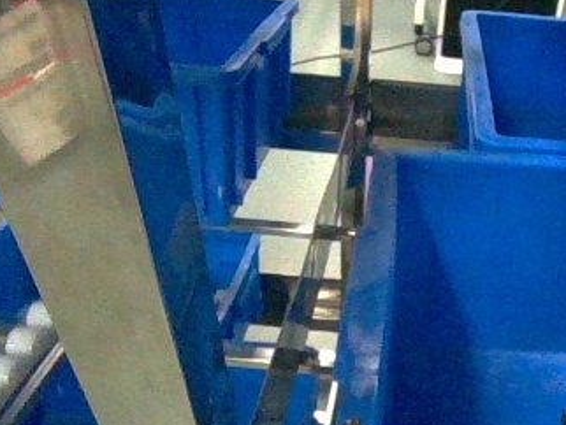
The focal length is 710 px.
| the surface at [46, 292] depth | 21 centimetres |
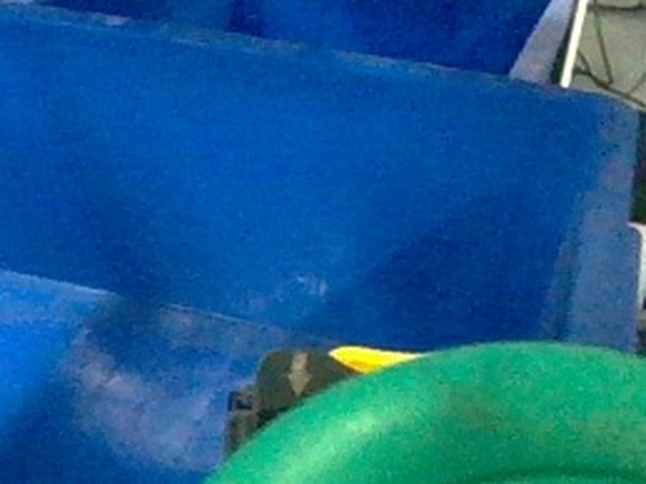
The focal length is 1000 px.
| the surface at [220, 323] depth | 60 centimetres |
